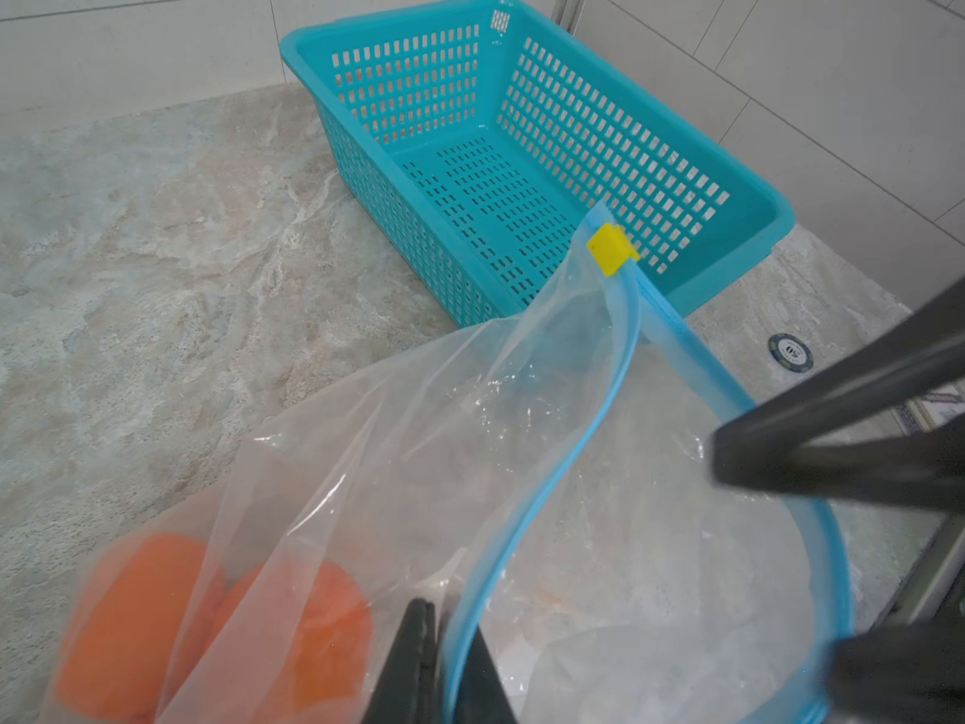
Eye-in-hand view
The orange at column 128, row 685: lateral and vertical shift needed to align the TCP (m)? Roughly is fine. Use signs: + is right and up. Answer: [-0.14, -0.11]
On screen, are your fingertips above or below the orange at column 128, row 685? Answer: above
